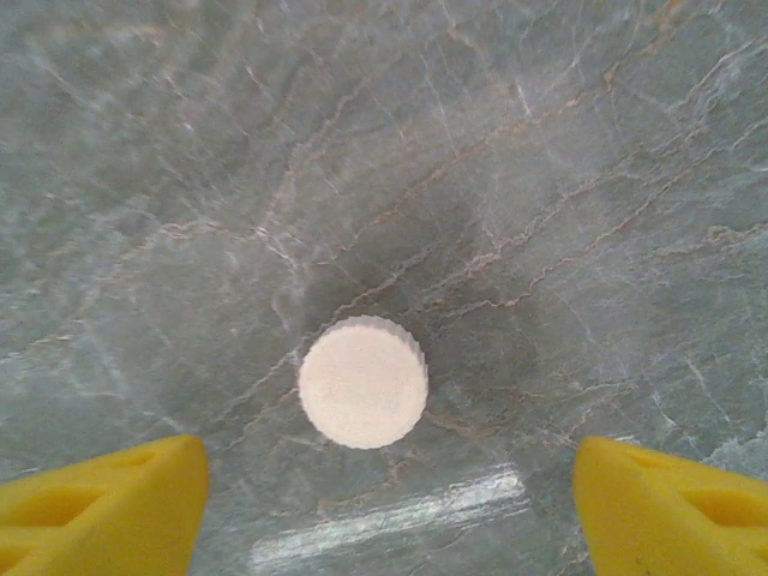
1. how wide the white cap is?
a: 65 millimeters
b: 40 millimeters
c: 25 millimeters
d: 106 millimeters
b
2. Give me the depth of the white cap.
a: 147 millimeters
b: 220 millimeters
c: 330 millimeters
a
